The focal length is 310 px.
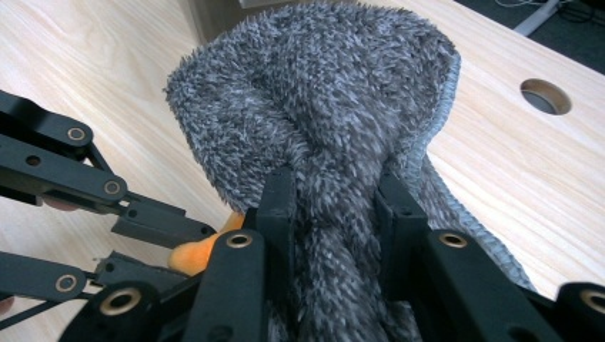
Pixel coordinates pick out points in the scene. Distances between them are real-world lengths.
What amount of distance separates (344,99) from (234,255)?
0.193ft

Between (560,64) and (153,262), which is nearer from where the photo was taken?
(153,262)

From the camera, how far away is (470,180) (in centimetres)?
24.9

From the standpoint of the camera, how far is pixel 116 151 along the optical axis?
0.770 ft

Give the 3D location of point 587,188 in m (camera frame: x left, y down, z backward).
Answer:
(-0.236, 0.015, -0.255)

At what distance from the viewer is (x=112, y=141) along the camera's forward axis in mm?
239

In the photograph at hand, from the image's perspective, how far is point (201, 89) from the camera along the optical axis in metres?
0.114

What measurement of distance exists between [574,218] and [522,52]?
207mm

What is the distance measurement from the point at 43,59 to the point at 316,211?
32.4 cm

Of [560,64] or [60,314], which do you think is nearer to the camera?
[60,314]

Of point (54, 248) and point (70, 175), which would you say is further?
point (54, 248)

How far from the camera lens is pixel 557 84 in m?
0.322

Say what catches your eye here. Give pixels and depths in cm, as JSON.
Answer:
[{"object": "grey cloth", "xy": [321, 100], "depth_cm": 9.7}]

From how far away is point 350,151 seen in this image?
90 mm

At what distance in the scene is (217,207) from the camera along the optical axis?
218mm

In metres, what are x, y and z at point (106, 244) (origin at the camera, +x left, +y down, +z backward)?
(0.126, 0.048, -0.199)

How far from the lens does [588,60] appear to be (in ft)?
4.674

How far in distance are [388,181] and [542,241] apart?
8.24 inches
